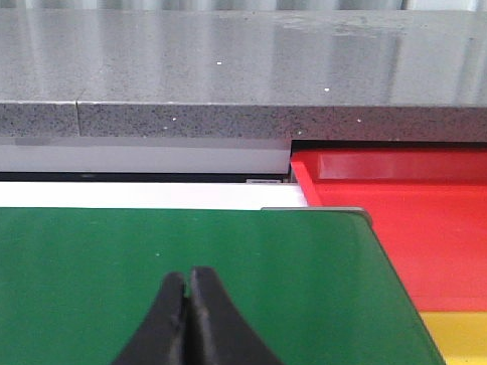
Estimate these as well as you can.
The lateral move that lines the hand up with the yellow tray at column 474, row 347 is 18.5 cm right.
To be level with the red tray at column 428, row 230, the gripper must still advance 31.3 cm.
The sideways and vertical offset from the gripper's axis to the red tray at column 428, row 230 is 21.8 cm right and 13.9 cm down.
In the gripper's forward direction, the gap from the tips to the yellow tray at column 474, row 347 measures 16.9 cm.
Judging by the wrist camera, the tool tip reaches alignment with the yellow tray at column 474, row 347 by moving down.
